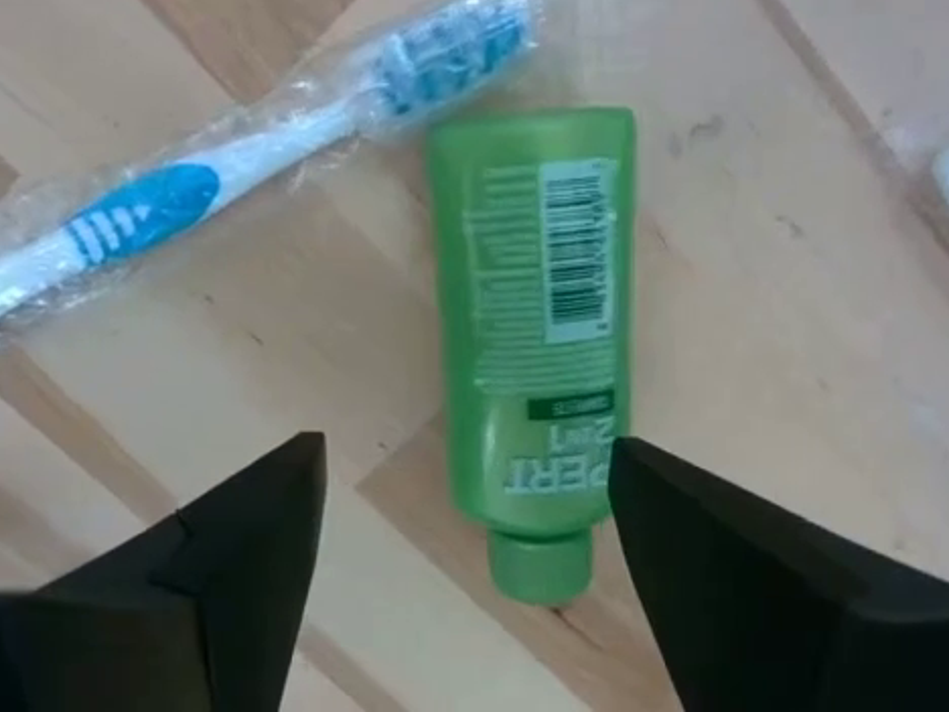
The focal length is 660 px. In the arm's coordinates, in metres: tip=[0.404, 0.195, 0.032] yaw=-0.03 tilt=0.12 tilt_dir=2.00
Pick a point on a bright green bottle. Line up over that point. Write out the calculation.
Bright green bottle: at (538, 347)
Going straight down, the gripper lands at: (466, 421)
Error right in the picture ≈ 0.013 m
Error up in the picture ≈ 0.015 m
Picture right, in the arm's axes = (cos(yaw), sin(yaw)) = (cos(-0.03), sin(-0.03)) = (1.000, -0.030)
Picture up, in the arm's axes = (-sin(yaw), cos(yaw)) = (0.030, 1.000)
Move = error right · picture right + error up · picture up = 0.013 · (1.000, -0.030) + 0.015 · (0.030, 1.000) = (0.013, 0.015) m
New position = tip + move = (0.404, 0.195) + (0.013, 0.015) = (0.417, 0.210) m
Length of the move = √(0.013² + 0.015²) = 0.01985 m
Lined up already (within 0.02 m)? 0.01985 < 0.02, so yes
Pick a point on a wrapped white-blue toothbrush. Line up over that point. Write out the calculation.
Wrapped white-blue toothbrush: at (163, 195)
Going straight down, the gripper lands at: (466, 421)
Error right in the picture ≈ -0.061 m
Error up in the picture ≈ 0.042 m
Picture right, in the arm's axes = (cos(yaw), sin(yaw)) = (cos(-0.03), sin(-0.03)) = (1.000, -0.030)
Picture up, in the arm's axes = (-sin(yaw), cos(yaw)) = (0.030, 1.000)
Move = error right · picture right + error up · picture up = -0.061 · (1.000, -0.030) + 0.042 · (0.030, 1.000) = (-0.060, 0.044) m
New position = tip + move = (0.404, 0.195) + (-0.060, 0.044) = (0.344, 0.239) m
Length of the move = √((-0.060)² + 0.044²) = 0.074 m
Lined up already (within 0.02 m)? 0.074 ≥ 0.02, so no
